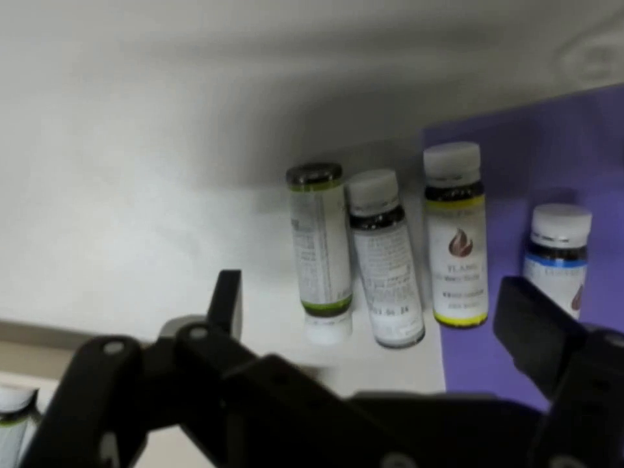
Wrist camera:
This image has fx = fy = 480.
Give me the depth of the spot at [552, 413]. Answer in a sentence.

From the viewpoint of this photo, the spot at [552, 413] is 3.3 in away.

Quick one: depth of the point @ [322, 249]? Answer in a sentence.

The point @ [322, 249] sits 7.9 in from the camera.

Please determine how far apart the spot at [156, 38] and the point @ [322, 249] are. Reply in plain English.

Straight-line distance, the spot at [156, 38] to the point @ [322, 249]: 4.3 in.

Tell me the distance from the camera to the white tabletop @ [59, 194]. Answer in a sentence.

The estimated depth of the white tabletop @ [59, 194] from the camera is 8.2 in.

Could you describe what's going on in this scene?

Several small labelled bottles with white caps lie on a pale surface, with some of them on or beside a purple sheet. The dark fingers of a gripper reach in from the bottom of the view, and part of another bottle shows in the lower left corner.

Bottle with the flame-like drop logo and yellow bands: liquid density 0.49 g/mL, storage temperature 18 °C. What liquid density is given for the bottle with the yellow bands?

0.49 g/mL

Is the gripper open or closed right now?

Open

